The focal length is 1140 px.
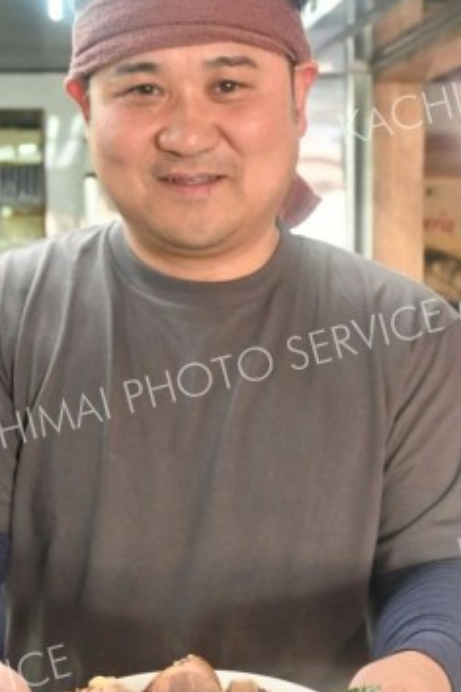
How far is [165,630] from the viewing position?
49.2 inches

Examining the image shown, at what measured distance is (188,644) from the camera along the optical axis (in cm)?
125

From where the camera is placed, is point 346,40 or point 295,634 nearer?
point 295,634

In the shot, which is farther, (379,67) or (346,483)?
(379,67)

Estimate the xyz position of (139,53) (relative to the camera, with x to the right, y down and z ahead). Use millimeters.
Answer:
(-96, -308, 1223)

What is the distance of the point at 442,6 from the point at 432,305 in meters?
1.46

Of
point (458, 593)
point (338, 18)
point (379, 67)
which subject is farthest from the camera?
point (379, 67)

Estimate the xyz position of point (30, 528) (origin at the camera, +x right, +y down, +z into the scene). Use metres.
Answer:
(-0.22, 0.20, 1.26)

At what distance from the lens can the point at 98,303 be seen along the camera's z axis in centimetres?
132

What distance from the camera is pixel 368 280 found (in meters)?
1.37

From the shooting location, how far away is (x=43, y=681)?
1288 mm

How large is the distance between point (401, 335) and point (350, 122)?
2.07m

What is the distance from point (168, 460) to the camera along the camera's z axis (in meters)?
1.25

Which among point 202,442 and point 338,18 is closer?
point 202,442

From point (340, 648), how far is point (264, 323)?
1.25 ft

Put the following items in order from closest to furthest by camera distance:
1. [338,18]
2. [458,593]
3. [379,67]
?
[458,593]
[338,18]
[379,67]

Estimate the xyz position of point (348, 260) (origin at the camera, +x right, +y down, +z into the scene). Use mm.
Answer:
(144, -103, 1404)

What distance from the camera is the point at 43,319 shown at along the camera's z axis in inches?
51.1

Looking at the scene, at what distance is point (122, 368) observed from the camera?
1.28 metres

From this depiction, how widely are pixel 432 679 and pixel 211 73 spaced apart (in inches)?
26.1

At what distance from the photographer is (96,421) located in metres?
1.25

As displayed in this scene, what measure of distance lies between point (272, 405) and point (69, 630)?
34cm

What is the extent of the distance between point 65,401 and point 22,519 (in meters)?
0.14
